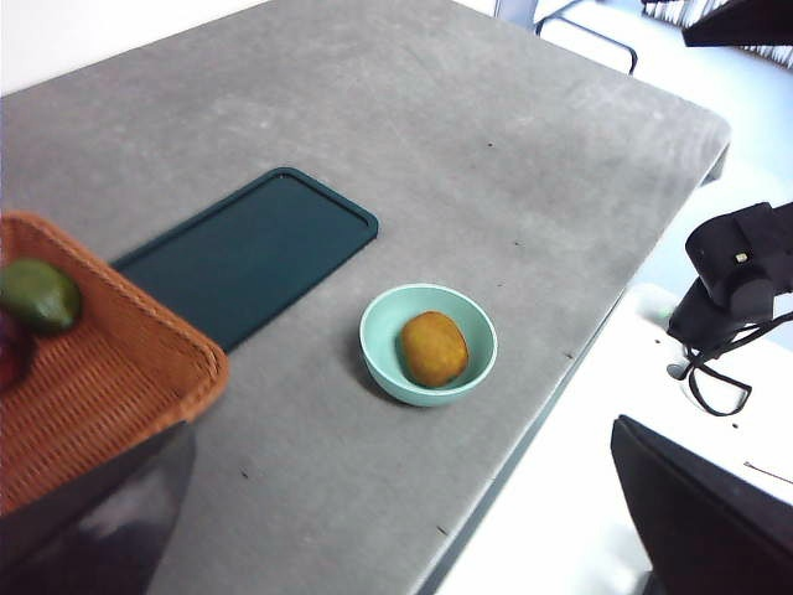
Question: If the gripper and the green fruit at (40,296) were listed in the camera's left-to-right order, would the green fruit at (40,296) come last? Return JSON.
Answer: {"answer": "no"}

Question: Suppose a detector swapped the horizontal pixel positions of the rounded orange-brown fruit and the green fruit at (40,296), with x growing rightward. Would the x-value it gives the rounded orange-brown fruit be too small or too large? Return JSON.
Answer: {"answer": "too small"}

